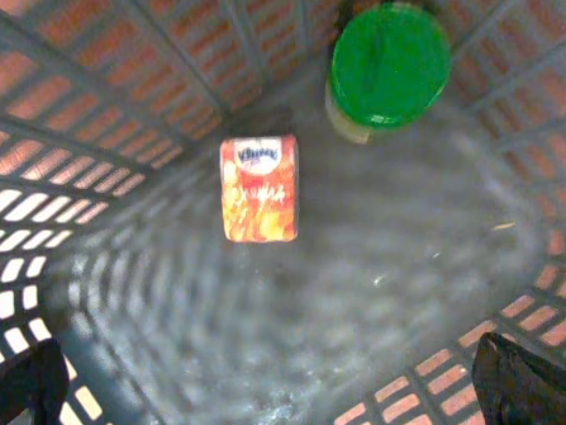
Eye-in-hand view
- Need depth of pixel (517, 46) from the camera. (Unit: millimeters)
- It's about 220 mm away.
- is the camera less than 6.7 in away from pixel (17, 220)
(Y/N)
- N
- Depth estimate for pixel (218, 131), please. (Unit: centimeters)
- Pixel (218, 131) sits about 31.2 cm away.
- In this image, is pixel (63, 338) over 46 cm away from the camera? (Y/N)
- N
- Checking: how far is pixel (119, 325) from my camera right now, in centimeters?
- It's roughly 33.2 cm from the lens.
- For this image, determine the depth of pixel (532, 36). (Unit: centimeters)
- 20.7 cm.
